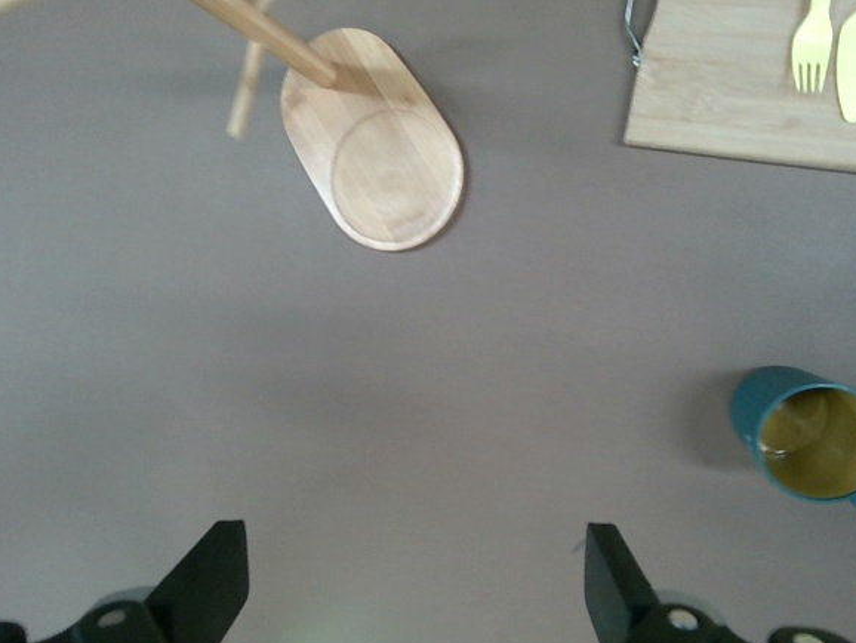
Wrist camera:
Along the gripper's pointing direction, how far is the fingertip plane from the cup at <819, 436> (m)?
0.292 m

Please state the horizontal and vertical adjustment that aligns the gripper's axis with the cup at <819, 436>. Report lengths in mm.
right by 306 mm, then down by 42 mm

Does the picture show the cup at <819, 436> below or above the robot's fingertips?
above

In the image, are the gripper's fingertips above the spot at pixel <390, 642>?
yes

